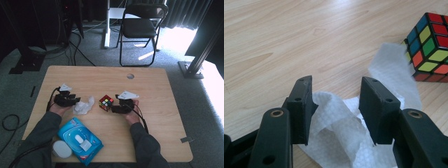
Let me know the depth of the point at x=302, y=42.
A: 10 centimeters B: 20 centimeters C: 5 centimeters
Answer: B
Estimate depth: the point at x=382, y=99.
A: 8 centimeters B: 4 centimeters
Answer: A
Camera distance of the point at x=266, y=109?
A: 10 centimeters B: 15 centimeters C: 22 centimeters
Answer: B
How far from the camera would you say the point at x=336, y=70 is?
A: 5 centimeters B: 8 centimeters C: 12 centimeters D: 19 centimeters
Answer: D
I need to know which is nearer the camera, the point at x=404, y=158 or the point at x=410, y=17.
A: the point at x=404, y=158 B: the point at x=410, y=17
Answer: A
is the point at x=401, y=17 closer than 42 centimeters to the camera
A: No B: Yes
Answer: B
